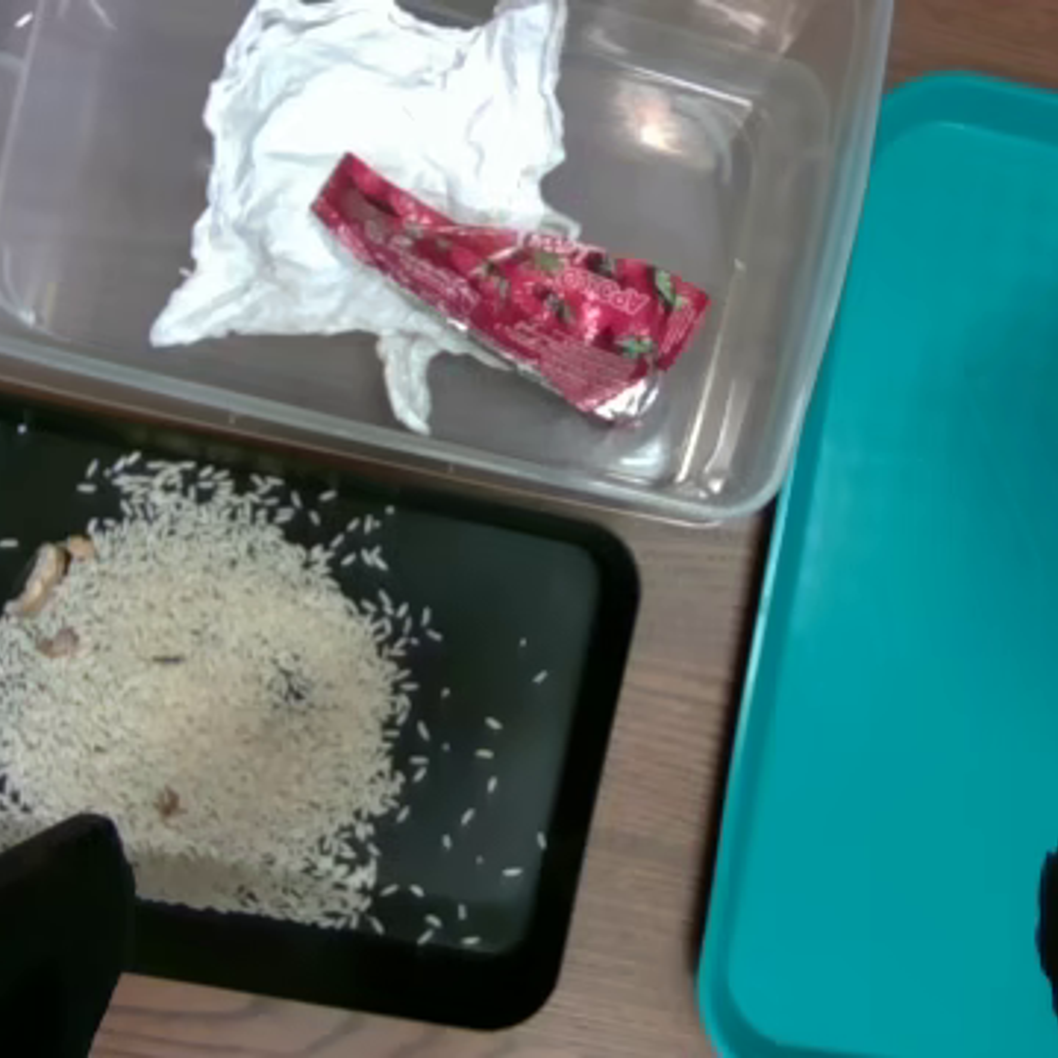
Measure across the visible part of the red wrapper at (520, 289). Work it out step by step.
Actual span ≈ 13.2 cm
Endpoints: (324, 191), (671, 364)
Span in pixels = √((671 - 324)² + (364 - 191)²) = 388 px
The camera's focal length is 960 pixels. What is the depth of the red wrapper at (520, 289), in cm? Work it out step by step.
Distance = focal length · actual span / span in pixels = 960 · 13.2 / 388 = 32.7 cm
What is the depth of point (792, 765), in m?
0.39
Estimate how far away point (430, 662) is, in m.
0.37
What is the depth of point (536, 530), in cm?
37.4
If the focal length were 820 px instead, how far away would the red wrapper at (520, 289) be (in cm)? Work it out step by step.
Distance = focal length · actual span / span in pixels = 820 · 13.2 / 388 = 27.9 cm
